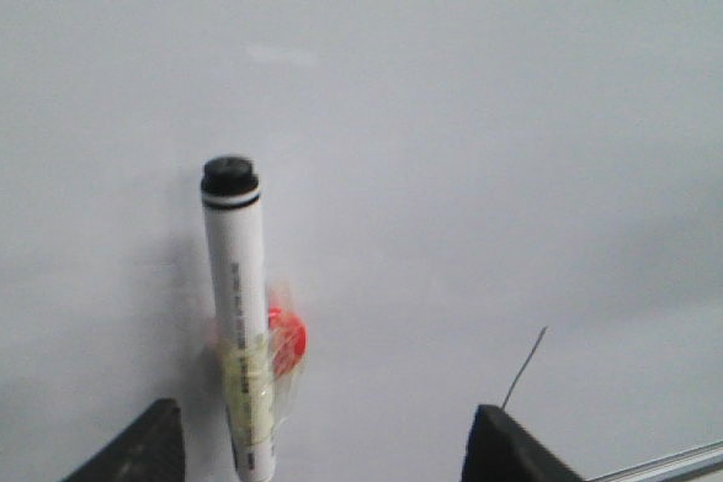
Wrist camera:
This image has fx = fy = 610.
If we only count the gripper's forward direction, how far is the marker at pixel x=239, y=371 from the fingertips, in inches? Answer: around 2.5 in
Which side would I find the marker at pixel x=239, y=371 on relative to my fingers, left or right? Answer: left
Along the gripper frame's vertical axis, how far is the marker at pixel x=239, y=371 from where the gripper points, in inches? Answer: 0.8 in down
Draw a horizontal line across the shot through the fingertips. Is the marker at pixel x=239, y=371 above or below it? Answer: above
